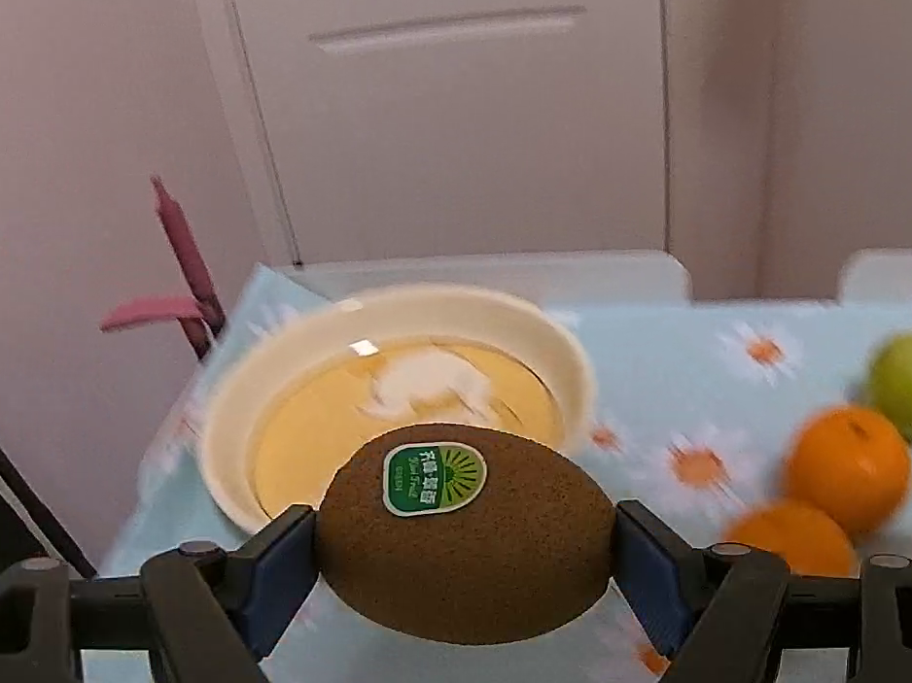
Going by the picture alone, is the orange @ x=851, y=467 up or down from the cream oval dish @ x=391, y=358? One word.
down
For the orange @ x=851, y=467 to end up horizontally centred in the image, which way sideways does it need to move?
left
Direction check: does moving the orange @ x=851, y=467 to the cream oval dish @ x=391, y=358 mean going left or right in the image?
left
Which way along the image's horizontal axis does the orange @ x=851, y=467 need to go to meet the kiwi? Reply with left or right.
left
